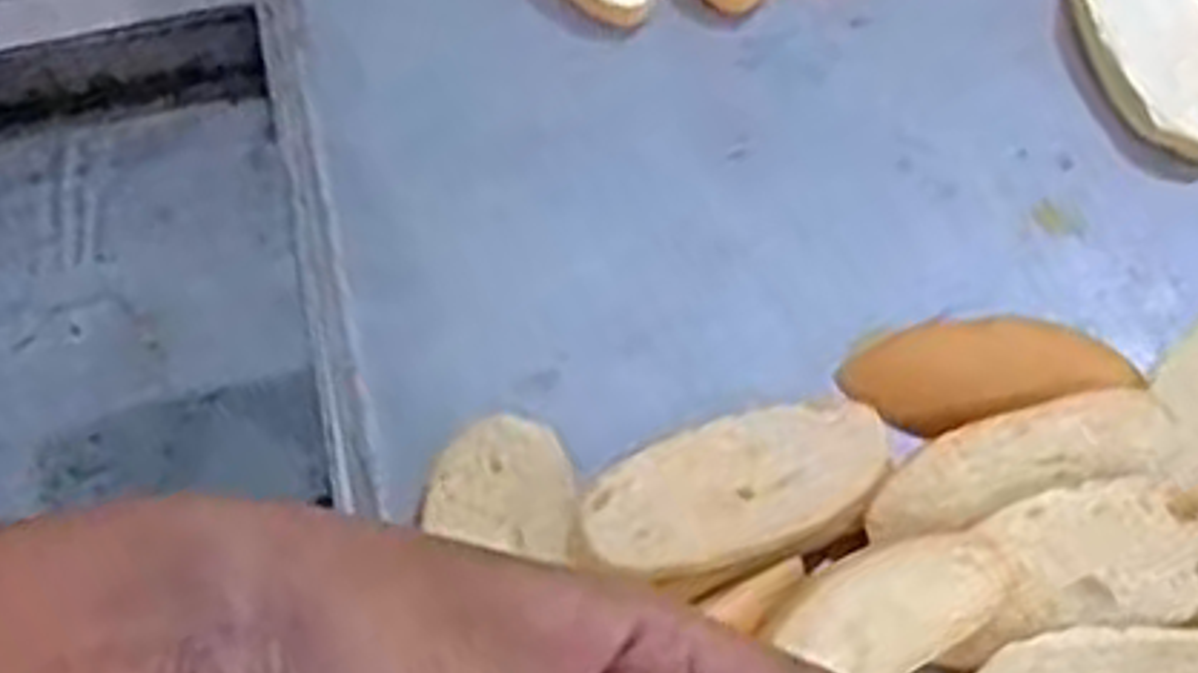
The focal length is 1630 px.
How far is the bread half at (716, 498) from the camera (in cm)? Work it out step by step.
Edge pixels: (581, 555), (891, 438)
Actual size ≈ 9.4 cm
Size in pixels = √((891 − 581)² + (555 − 438)²) = 331 px
Distance from the camera = focal length × actual size / size in pixels = 1630 × 9.4 / 331 = 46.3 cm
